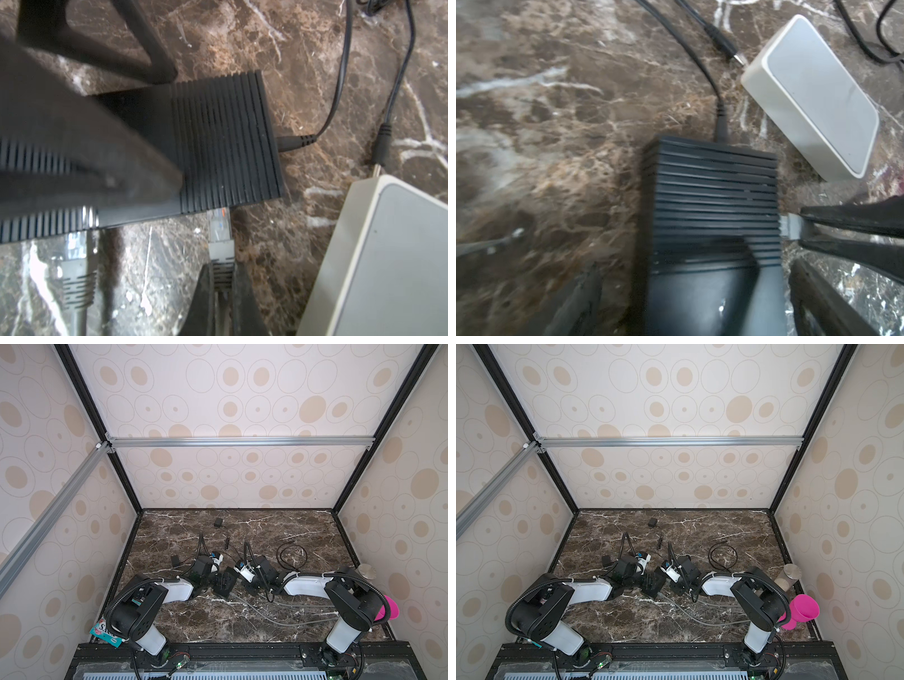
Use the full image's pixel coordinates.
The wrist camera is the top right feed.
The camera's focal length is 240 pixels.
Report fingertip-to-switch at (712, 198) range. Answer in centimetres. Answer in a sentence.
=> The switch at (712, 198) lies roughly 2.9 cm from the fingertips.
Does the white box at (814, 96) lie closer than 9 cm to the tips of the claw? Return a boolean.
=> False
What lateral offset do the fingertips have to make up to be aligned with the loose barrel plug at (726, 48) in centimetres? Answer in a sentence.
=> The sideways correction needed to align the end effector with the loose barrel plug at (726, 48) is 2.3 cm to the right.
in my own camera frame should I move up or down so I'm pointing straight at the loose barrel plug at (726, 48)
Answer in a sentence.
=> In the camera picture, the vertical way to aim at the loose barrel plug at (726, 48) is up.
From the fingertips, how far forward (along the gripper axis) is the loose barrel plug at (726, 48) in centimetres? Answer in a sentence.
=> Counting only the direction the gripper points, the loose barrel plug at (726, 48) is ahead of the jaw tips by 10.3 cm.
